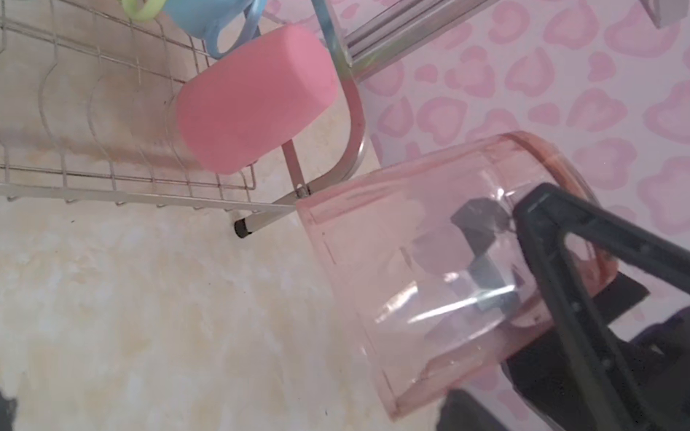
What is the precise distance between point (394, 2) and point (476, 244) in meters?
0.708

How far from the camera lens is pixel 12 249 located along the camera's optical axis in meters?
0.258

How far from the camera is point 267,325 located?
1.447 feet

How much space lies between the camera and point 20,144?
27.8 cm

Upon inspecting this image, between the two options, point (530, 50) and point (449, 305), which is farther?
point (530, 50)

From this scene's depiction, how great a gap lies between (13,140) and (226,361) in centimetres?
22.1

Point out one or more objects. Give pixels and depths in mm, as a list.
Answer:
- orange-pink tumbler [431, 261]: 182 mm

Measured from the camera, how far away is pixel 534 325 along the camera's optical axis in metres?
0.191

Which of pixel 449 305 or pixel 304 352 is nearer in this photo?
pixel 449 305

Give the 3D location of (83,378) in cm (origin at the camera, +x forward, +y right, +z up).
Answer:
(27.8, -15.6, -9.2)

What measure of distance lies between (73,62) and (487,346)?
0.329 metres

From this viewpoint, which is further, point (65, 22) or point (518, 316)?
point (65, 22)

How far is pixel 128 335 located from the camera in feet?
1.031

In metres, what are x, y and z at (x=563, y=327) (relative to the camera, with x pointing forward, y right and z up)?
(0.175, 0.062, -0.030)

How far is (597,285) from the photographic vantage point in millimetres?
196

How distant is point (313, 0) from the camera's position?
1.334ft

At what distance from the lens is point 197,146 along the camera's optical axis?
1.129 ft

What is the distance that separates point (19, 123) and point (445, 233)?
27.2cm
